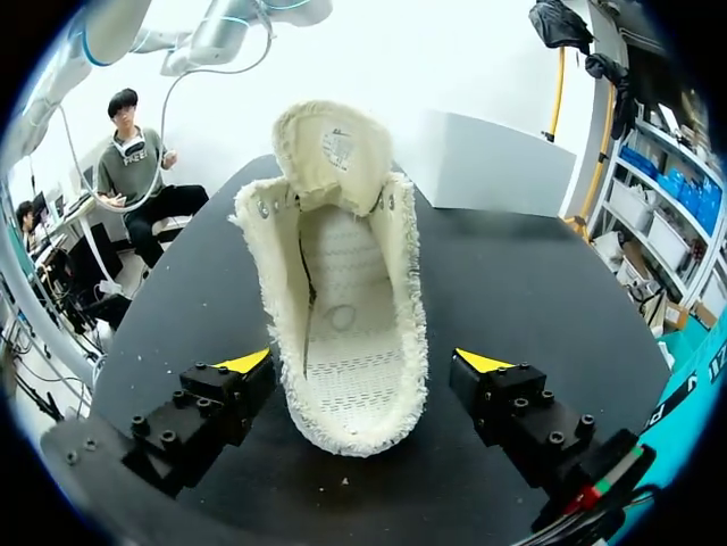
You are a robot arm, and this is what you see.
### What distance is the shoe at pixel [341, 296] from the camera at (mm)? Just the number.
175

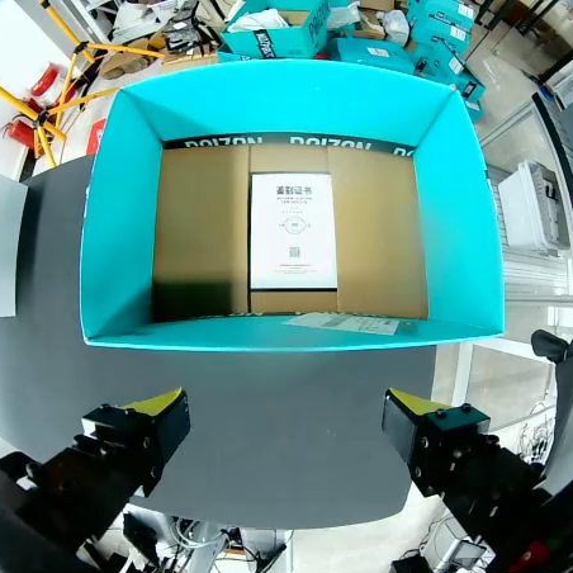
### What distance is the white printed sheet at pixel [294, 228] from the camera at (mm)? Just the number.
348

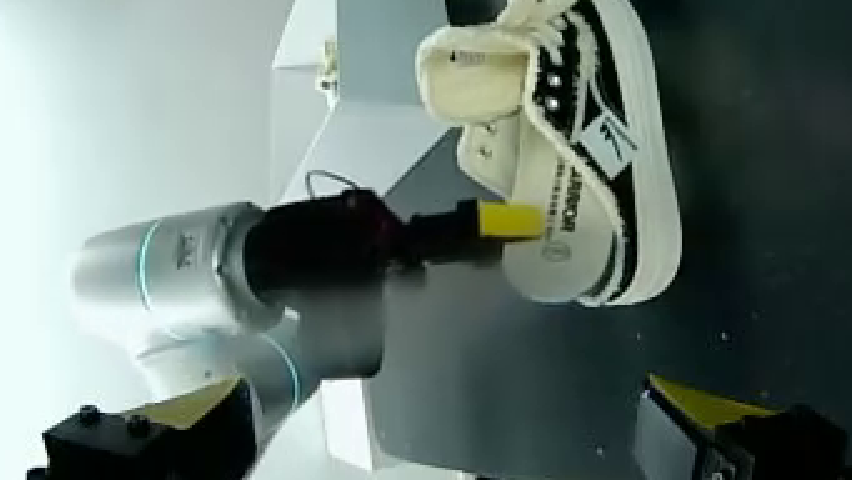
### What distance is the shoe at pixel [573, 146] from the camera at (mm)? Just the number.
297

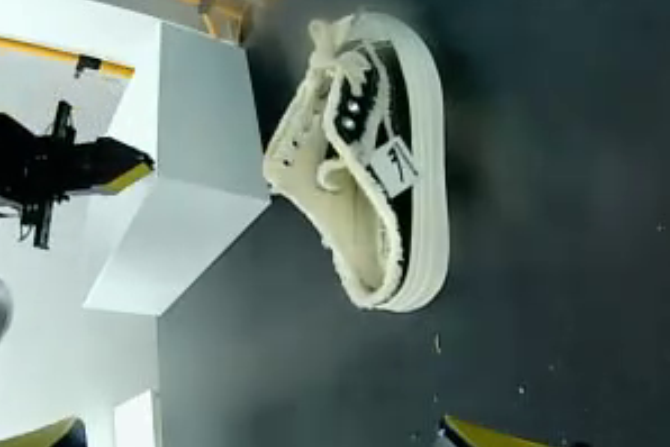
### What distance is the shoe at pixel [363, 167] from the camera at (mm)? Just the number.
295

